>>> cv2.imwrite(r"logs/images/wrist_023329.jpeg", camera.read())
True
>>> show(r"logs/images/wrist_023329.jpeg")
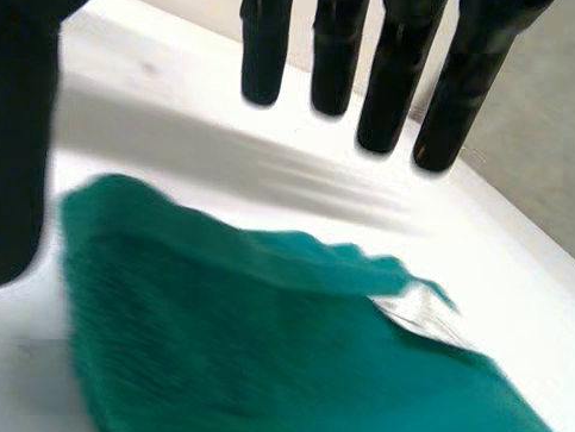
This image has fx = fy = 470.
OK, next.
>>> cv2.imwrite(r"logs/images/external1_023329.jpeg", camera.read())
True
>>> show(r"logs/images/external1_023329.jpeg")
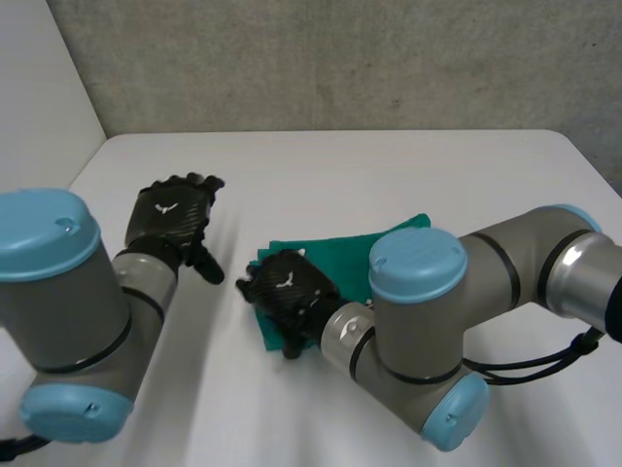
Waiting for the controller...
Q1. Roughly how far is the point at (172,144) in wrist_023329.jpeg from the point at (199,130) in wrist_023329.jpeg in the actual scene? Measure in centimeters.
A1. Roughly 4.5 cm

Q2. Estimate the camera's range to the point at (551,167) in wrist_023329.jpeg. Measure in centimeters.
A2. Roughly 69.0 cm

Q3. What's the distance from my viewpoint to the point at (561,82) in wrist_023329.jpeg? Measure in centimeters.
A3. Roughly 70.3 cm

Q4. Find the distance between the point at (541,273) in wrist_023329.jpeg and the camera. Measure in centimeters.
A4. Roughly 51.4 cm

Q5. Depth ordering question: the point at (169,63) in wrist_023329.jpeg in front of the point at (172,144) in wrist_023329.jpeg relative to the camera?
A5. Nope

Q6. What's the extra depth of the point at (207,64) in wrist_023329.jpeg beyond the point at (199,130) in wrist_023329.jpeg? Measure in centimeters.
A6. Roughly 13.6 cm

